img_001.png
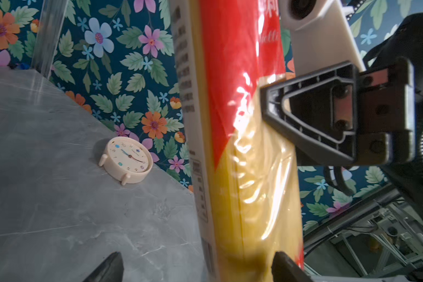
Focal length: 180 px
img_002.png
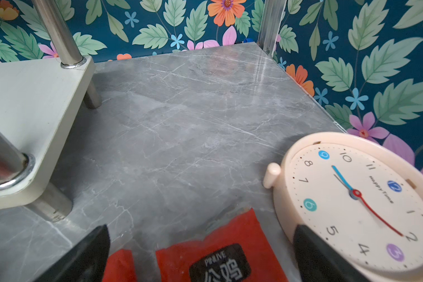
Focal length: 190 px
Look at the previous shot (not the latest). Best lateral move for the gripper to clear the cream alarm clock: right.
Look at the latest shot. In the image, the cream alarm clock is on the right.
